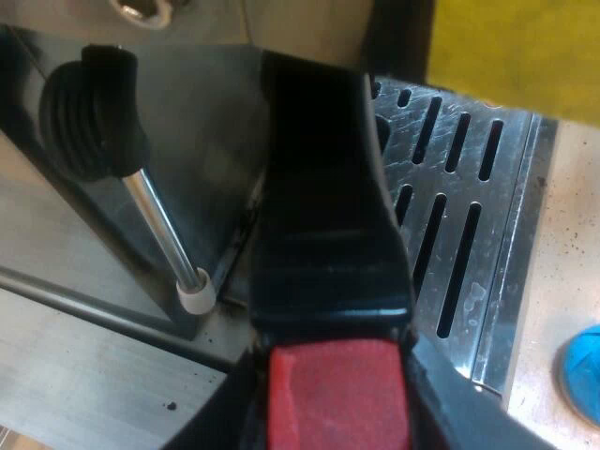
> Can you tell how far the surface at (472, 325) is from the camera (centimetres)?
23.4 centimetres.
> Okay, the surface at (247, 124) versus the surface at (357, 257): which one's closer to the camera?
The surface at (357, 257).
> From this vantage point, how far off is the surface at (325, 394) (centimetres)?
8.1 centimetres.
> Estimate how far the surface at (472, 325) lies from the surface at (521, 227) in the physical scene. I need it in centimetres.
5.3 centimetres.
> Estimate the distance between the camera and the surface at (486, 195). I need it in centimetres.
26.2 centimetres.
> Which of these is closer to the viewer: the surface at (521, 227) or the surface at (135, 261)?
The surface at (135, 261).
